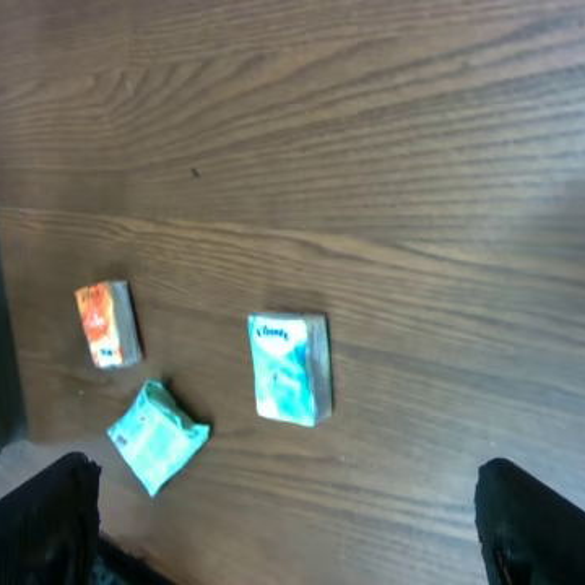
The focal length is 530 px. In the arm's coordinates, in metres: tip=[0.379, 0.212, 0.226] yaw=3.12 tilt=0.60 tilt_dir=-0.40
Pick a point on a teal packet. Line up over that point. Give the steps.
Teal packet: at (155, 436)
Spot straight below the gripper: (532, 277)
Gap right in the image ≈ -0.288 m
Gap up in the image ≈ -0.171 m
Image right, in the arm's axes = (cos(yaw), sin(yaw)) = (cos(3.12), sin(3.12)) = (-1.000, 0.022)
Image up, in the arm's axes = (-sin(yaw), cos(yaw)) = (-0.022, -1.000)
Move = gap right · image right + gap up · image up = -0.288 · (-1.000, 0.022) + (-0.171) · (-0.022, -1.000) = (0.292, 0.165) m
Goal = tip + move = (0.379, 0.212) + (0.292, 0.165) = (0.671, 0.377) m
Length of the move = √(0.292² + 0.165²) = 0.335 m
Already lined up (within 0.02 m)? 0.335 ≥ 0.02, so no
